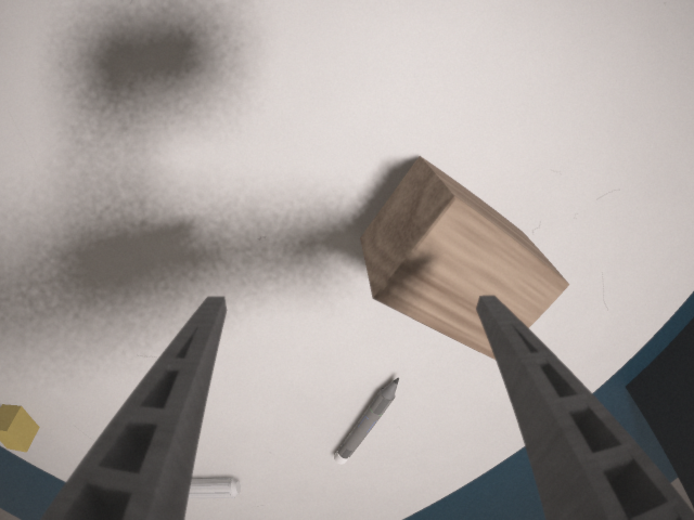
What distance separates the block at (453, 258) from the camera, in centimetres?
The depth is 12.9 centimetres.
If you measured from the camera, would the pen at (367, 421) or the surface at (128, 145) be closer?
The surface at (128, 145) sits closer.
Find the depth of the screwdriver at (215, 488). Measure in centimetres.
The depth is 26.9 centimetres.
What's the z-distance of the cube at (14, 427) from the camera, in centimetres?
Depth: 21.9 centimetres.
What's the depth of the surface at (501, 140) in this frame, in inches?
6.1 inches.
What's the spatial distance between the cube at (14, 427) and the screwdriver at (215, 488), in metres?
roughly 0.178 metres
